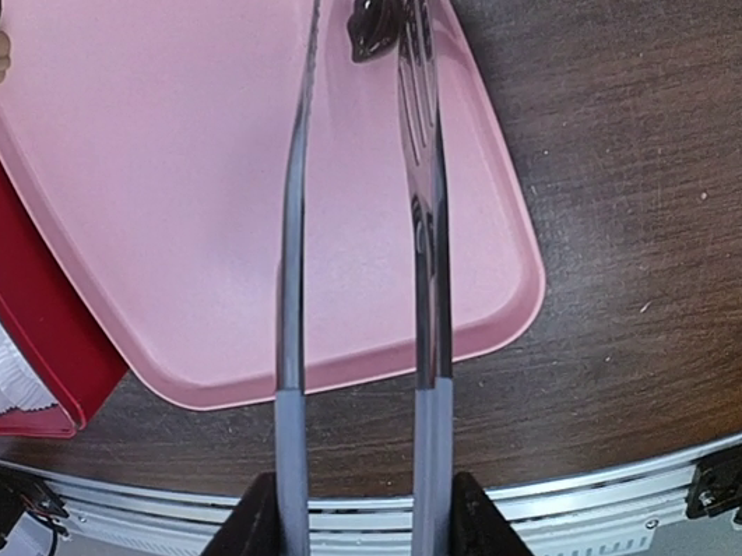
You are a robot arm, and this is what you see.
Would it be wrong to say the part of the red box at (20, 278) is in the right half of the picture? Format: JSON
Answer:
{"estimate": "yes"}
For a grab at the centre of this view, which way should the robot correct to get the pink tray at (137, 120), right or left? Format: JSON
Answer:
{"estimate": "left"}
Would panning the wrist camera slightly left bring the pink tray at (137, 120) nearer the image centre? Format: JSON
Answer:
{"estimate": "yes"}
